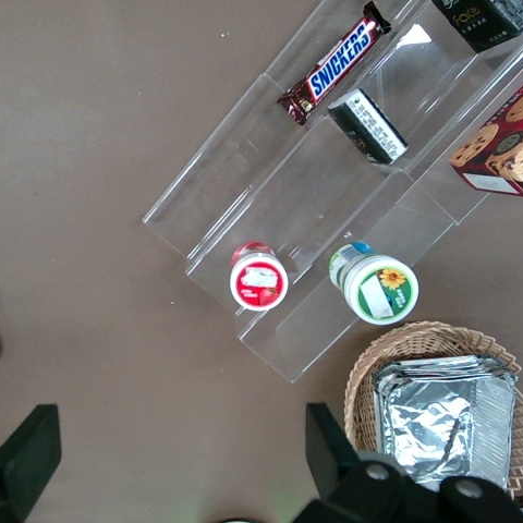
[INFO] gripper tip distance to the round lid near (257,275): 9.9 in
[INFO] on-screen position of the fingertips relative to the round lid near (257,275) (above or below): below
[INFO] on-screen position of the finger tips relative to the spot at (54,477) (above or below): above
